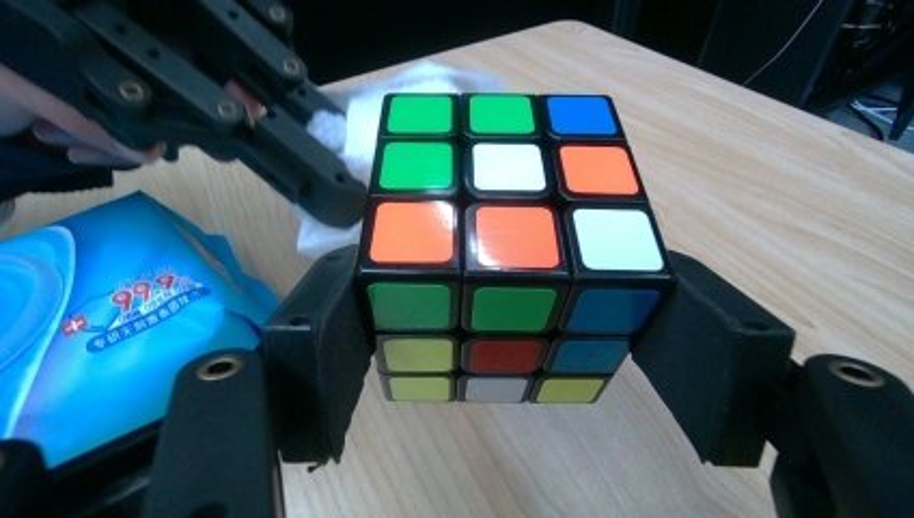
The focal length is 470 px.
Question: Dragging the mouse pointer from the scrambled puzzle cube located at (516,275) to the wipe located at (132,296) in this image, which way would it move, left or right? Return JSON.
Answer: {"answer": "left"}

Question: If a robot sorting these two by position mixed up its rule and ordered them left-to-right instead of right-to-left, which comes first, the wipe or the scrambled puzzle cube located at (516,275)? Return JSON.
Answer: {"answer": "the wipe"}

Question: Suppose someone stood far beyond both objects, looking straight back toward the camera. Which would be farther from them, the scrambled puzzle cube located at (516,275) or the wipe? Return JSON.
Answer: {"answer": "the scrambled puzzle cube"}

